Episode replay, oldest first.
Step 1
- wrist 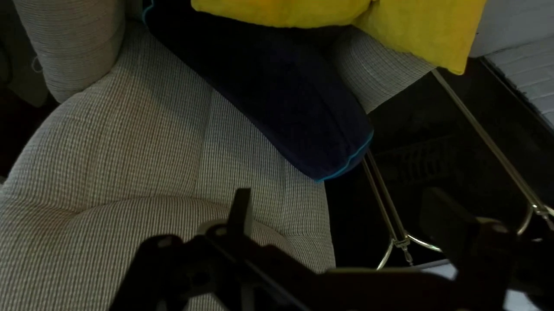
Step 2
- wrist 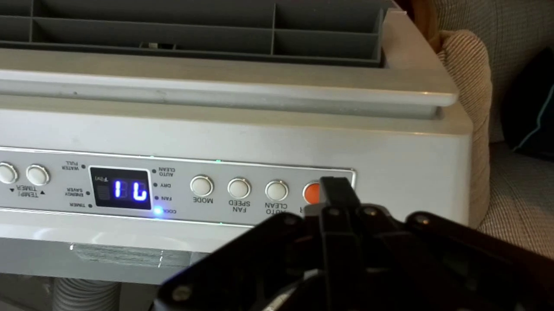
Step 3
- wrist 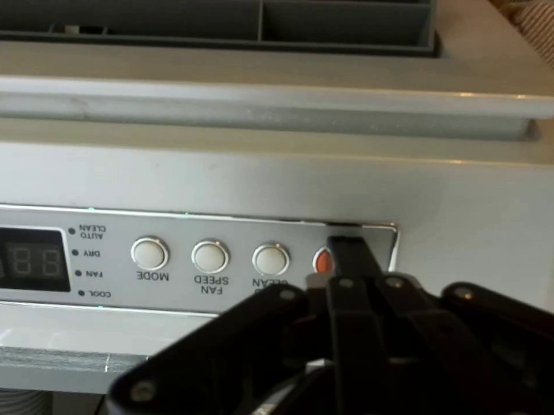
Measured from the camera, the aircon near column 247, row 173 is 165 millimeters away.
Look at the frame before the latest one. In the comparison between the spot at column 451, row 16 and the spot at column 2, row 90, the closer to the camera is the spot at column 2, row 90.
